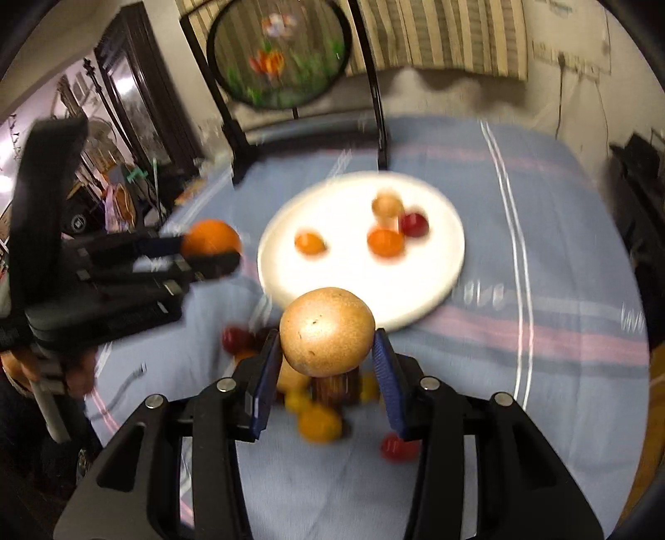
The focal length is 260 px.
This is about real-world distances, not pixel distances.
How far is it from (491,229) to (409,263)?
0.129 meters

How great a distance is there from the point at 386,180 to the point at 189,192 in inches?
51.20

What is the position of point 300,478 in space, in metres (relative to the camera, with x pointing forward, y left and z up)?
(0.180, 0.027, -0.194)

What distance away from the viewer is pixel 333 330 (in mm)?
107

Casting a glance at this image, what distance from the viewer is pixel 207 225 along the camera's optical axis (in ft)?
0.543

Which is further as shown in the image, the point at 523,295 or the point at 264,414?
the point at 523,295

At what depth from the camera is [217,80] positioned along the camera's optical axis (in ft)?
1.310

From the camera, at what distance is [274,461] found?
0.641 feet

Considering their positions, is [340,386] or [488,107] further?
[488,107]

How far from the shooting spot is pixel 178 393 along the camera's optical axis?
260mm

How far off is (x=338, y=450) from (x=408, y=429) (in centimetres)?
17.6

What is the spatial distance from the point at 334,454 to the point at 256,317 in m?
0.187

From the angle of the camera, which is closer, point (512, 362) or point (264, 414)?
point (264, 414)

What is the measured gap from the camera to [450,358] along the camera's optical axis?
21.8 cm

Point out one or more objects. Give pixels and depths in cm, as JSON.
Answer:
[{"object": "tan round fruit", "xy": [326, 330], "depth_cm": 10.6}]

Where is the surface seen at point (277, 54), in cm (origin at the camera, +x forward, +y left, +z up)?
(34.4, 9.9, 40.8)

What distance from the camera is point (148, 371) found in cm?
29.2

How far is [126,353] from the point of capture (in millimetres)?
325
